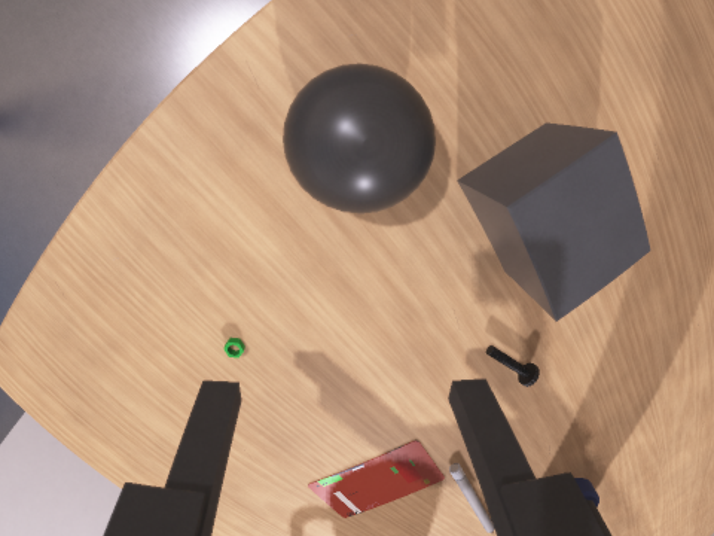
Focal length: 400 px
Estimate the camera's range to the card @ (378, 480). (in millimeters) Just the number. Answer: 254
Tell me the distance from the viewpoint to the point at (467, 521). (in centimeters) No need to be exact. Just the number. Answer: 29
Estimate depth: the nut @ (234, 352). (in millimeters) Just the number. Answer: 204
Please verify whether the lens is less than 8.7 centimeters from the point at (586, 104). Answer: no
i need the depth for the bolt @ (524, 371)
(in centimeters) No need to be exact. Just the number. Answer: 22
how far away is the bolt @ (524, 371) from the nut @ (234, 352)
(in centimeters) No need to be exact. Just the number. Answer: 17
